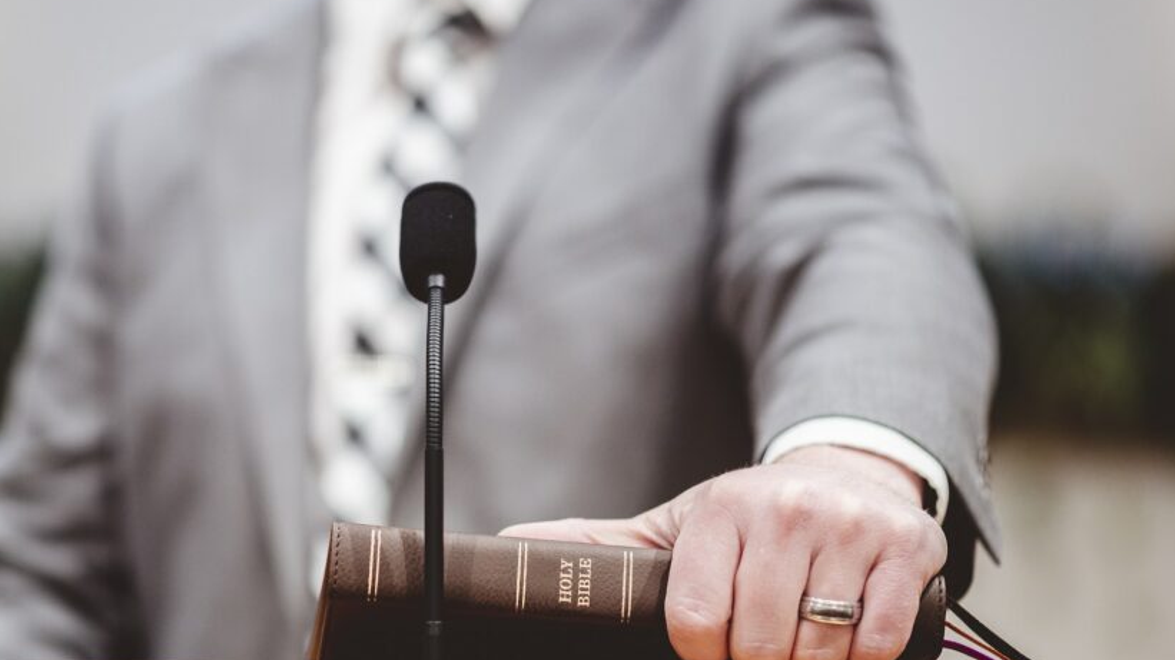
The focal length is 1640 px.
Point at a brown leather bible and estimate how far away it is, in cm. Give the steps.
Position in the image: (517, 602)
Endpoints: (324, 593), (939, 629)
Span in the image = √((939 − 324)² + (629 − 593)²) = 616 px
Real span ≈ 19.6 cm
Distance = focal length × real span / span in the image = 1640 × 19.6 / 616 = 52.2 cm
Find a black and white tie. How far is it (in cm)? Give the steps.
Position in the image: (374, 267)
Endpoints: (344, 517), (445, 3)
Span in the image = √((445 − 344)² + (517 − 3)²) = 524 px
Real span ≈ 32.1 cm
Distance = focal length × real span / span in the image = 1640 × 32.1 / 524 = 100.5 cm
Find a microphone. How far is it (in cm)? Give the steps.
Position in the image: (437, 239)
Endpoints: (427, 301), (440, 181)
Span in the image = √((440 − 427)² + (301 − 181)²) = 121 px
Real span ≈ 4.0 cm
Distance = focal length × real span / span in the image = 1640 × 4.0 / 121 = 54.2 cm
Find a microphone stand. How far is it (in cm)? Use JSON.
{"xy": [434, 590], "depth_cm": 49.0}
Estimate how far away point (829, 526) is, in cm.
53.4
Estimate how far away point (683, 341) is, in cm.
96.7
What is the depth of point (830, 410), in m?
0.652
